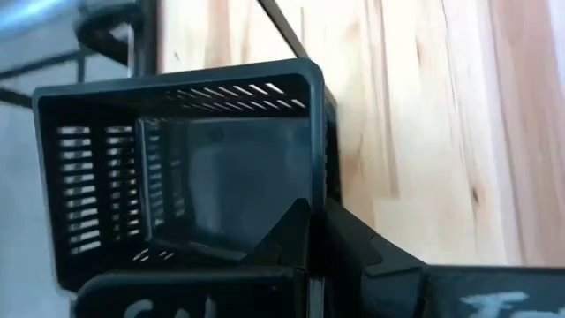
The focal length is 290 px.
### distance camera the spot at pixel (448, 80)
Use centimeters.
22.3

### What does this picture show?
A dark, slotted plastic basket sits beside a wooden surface, with dark gripper parts along the bottom of the view.

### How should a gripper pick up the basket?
Grip it firmly by the rim

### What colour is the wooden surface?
Light brown

